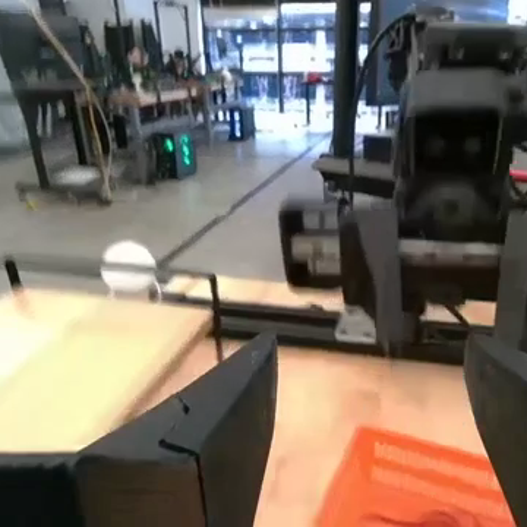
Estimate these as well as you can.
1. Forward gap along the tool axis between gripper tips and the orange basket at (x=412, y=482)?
~8.6 in
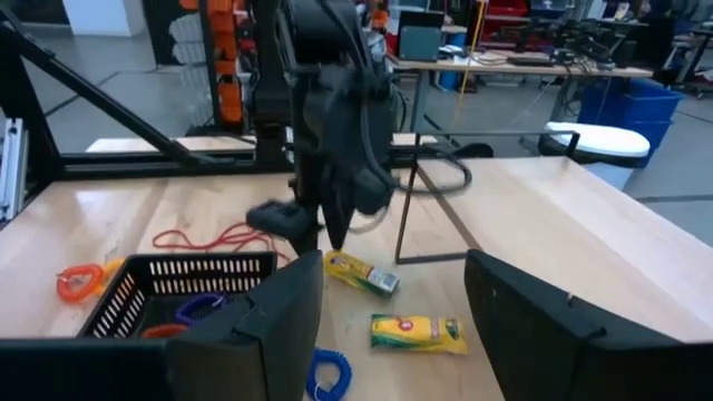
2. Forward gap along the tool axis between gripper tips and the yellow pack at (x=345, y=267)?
~10.9 in
